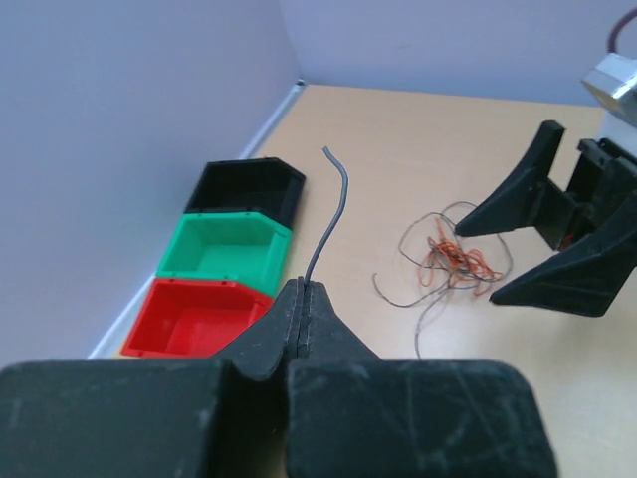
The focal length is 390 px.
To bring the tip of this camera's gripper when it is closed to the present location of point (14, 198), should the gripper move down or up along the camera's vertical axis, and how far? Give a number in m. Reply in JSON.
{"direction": "up", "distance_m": 0.074}

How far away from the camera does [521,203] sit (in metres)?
0.347

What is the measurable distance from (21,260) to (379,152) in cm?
58.3

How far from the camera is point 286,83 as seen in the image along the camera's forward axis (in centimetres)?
89.8

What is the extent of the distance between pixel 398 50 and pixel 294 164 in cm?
31.1

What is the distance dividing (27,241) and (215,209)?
0.256 metres

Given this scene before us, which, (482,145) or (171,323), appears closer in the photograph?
(171,323)

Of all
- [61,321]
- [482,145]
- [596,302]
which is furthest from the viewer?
[482,145]

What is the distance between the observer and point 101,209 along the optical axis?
0.586 meters

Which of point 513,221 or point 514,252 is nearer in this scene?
point 513,221

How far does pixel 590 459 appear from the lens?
0.399m

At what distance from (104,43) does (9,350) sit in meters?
0.436

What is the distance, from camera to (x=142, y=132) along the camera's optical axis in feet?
2.010

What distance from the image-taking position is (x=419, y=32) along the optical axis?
0.724 m

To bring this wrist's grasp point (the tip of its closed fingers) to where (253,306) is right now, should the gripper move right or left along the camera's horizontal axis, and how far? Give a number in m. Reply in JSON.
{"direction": "left", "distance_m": 0.095}

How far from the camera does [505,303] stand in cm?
29.6

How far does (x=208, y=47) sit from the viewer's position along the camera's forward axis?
67.9 cm

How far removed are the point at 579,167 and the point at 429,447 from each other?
0.360 m

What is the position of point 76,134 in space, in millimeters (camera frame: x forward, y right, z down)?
(526, -335, -150)

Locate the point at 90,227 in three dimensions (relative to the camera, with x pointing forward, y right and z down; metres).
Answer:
(0.578, -0.346, -0.026)

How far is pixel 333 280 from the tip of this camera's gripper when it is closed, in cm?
45.0

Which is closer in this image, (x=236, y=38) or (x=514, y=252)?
(x=514, y=252)

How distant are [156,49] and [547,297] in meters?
0.623

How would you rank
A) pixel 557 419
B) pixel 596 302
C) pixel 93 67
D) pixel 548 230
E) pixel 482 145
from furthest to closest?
pixel 482 145 → pixel 93 67 → pixel 557 419 → pixel 548 230 → pixel 596 302

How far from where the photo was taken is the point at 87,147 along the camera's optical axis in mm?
542

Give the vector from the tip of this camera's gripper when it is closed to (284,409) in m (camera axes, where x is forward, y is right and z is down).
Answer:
(-0.098, 0.001, 0.006)

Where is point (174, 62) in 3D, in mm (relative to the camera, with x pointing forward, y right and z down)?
(629, -239, -297)
